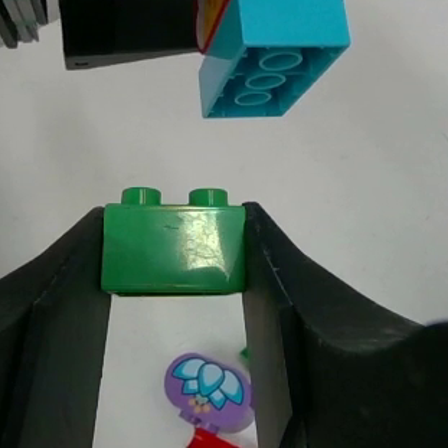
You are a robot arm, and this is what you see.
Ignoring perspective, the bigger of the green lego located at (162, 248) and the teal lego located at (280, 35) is the teal lego.
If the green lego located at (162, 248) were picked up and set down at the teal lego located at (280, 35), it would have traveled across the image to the right.
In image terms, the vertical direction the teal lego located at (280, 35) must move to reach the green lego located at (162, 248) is down.
